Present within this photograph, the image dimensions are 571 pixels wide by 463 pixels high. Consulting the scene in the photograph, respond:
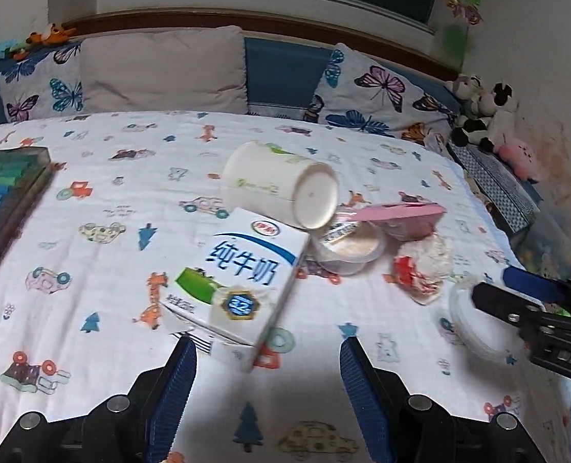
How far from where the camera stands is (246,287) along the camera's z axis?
0.191 meters

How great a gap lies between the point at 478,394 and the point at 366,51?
1.533 m

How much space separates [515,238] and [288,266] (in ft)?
3.362

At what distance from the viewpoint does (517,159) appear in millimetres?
974

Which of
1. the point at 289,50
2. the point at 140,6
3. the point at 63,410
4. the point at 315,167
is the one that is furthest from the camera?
the point at 140,6

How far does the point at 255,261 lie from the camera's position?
21.1 cm

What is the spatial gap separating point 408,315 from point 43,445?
0.267 m

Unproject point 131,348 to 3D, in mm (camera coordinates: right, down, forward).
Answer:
(-104, 78, 185)

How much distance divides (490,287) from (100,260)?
0.985 ft

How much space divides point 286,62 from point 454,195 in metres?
0.882

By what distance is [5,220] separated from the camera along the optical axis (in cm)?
21.8

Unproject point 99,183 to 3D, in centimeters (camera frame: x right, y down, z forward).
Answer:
(-20.7, -5.9, 30.8)

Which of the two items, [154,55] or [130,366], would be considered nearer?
[130,366]

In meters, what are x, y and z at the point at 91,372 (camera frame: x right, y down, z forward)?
(-0.128, 0.091, 0.164)

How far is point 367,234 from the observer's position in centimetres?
27.2

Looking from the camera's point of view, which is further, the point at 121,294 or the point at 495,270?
the point at 495,270

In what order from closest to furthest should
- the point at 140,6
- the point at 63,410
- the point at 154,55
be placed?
the point at 63,410, the point at 154,55, the point at 140,6

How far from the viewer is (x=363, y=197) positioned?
0.375 metres

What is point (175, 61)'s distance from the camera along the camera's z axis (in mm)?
891

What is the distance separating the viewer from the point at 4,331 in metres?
0.162

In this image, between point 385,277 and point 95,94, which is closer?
point 385,277

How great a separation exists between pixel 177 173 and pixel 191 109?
735 mm

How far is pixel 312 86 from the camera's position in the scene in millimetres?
1113
